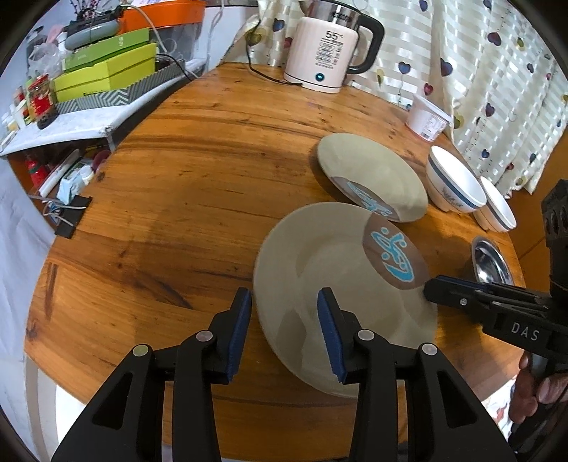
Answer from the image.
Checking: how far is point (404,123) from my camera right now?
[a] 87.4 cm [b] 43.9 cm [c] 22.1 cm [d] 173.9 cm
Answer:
b
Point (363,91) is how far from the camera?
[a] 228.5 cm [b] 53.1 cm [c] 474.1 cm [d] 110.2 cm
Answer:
b
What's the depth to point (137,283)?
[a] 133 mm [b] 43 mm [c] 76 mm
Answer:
a
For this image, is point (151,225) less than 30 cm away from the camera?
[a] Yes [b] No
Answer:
a
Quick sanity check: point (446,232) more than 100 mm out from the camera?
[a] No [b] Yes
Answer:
b
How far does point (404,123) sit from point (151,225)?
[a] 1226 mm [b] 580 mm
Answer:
b
